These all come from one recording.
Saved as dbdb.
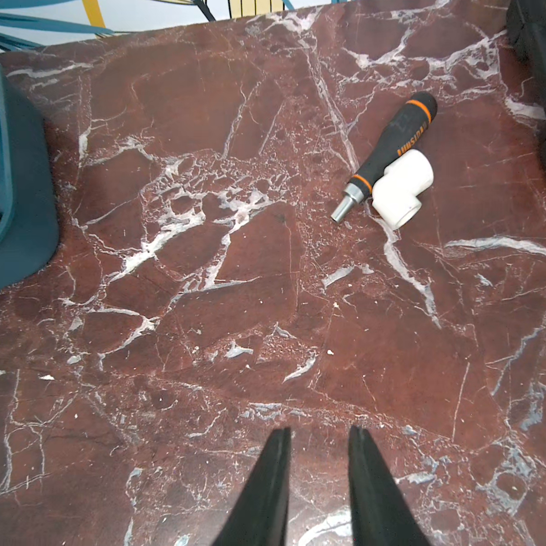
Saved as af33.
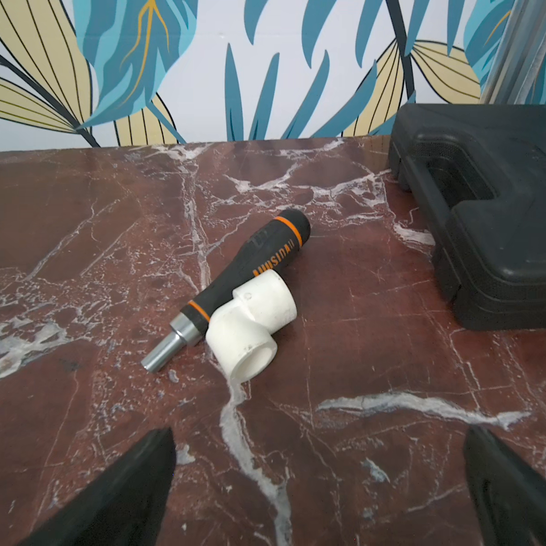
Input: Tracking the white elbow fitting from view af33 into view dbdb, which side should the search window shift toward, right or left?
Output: right
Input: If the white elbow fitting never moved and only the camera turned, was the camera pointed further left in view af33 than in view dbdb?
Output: no
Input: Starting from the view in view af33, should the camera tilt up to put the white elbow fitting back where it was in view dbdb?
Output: no
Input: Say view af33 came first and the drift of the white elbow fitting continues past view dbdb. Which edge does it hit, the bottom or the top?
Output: the top
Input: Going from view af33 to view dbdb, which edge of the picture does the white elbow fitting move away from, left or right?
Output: left
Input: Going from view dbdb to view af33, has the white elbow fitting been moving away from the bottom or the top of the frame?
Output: the top
